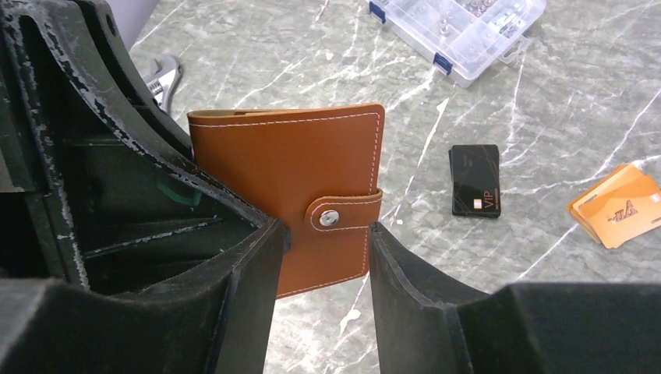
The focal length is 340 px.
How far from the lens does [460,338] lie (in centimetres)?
4.8

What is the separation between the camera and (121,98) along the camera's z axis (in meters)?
0.107

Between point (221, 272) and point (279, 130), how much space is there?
0.065 meters

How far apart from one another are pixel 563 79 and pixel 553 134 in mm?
76

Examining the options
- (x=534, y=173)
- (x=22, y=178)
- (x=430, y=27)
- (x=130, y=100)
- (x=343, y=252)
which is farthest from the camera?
(x=430, y=27)

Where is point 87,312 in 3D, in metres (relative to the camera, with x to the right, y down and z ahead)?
(-0.029, 0.015, 0.039)

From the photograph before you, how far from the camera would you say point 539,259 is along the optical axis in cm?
39.0

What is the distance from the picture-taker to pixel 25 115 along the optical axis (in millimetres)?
88

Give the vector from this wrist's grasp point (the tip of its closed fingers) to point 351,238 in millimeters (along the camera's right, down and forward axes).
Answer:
(13, 8, 22)

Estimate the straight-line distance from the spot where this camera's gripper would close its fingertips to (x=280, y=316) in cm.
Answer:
32.0

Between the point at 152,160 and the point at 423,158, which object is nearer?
the point at 152,160

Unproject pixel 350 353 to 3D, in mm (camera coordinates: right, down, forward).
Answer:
(16, 201, 403)

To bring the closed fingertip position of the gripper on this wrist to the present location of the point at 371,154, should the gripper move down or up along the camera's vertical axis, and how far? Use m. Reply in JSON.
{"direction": "up", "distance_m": 0.032}

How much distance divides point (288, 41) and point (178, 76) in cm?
18.1

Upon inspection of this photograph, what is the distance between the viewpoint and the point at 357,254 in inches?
7.02

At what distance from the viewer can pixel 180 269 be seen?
0.458 feet

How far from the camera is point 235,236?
0.475 ft

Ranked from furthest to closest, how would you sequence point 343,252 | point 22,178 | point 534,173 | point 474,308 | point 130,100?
point 534,173, point 343,252, point 130,100, point 22,178, point 474,308

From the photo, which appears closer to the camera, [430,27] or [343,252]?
[343,252]

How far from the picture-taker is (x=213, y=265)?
0.092m

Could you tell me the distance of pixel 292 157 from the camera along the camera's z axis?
0.466 ft

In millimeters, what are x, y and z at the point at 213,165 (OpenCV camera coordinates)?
(-49, -8, 134)

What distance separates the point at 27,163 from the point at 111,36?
0.053 meters

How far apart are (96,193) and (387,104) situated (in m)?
0.394

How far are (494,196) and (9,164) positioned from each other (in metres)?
0.421

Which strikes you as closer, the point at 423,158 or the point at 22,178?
the point at 22,178

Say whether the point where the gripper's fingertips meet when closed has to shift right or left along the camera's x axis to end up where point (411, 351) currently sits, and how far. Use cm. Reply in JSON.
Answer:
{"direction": "right", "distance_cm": 2.0}
